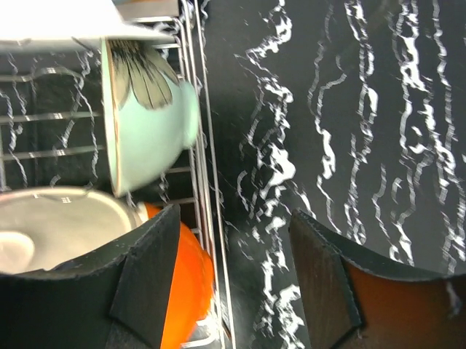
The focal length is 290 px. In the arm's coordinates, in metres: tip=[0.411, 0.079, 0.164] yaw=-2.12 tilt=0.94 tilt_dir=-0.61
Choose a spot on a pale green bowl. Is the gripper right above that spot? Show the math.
Pale green bowl: at (146, 139)
Where the gripper would land: (222, 205)
Error right in the picture ≈ -0.051 m
Error up in the picture ≈ 0.045 m
Picture right, in the arm's axes = (cos(yaw), sin(yaw)) = (cos(-2.12), sin(-2.12)) = (-0.522, -0.853)
Picture up, in the arm's axes = (-sin(yaw), cos(yaw)) = (0.853, -0.522)
Move = error right × picture right + error up × picture up = -0.051 × (-0.522, -0.853) + 0.045 × (0.853, -0.522) = (0.065, 0.020) m
Target = tip + move = (0.411, 0.079) + (0.065, 0.020) = (0.476, 0.099) m
Length of the move = √(0.065² + 0.020²) = 0.068 m
Lined up (within 0.02 m)? 0.068 ≥ 0.02, so no
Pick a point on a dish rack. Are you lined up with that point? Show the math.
Dish rack: at (193, 179)
Where the gripper would land: (222, 205)
Error right in the picture ≈ -0.031 m
Error up in the picture ≈ 0.027 m
Picture right, in the arm's axes = (cos(yaw), sin(yaw)) = (cos(-2.12), sin(-2.12)) = (-0.522, -0.853)
Picture up, in the arm's axes = (-sin(yaw), cos(yaw)) = (0.853, -0.522)
Move = error right × picture right + error up × picture up = -0.031 × (-0.522, -0.853) + 0.027 × (0.853, -0.522) = (0.039, 0.012) m
Target = tip + move = (0.411, 0.079) + (0.039, 0.012) = (0.450, 0.091) m
Length of the move = √(0.039² + 0.012²) = 0.041 m
Lined up (within 0.02 m)? 0.041 ≥ 0.02, so no
